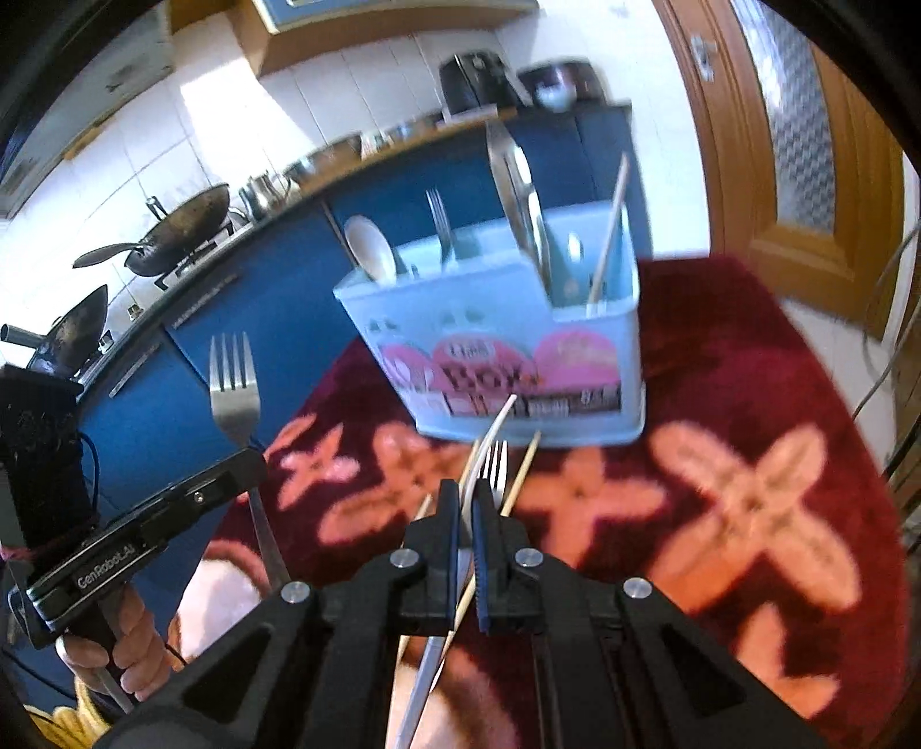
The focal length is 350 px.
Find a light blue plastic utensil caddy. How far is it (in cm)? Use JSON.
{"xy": [461, 336], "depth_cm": 20.4}
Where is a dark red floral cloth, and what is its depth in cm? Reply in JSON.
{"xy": [749, 500], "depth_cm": 15.1}
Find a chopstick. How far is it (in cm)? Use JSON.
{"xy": [532, 448], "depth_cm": 23.9}
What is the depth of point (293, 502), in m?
0.281
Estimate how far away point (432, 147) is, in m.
0.634
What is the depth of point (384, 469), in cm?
28.1
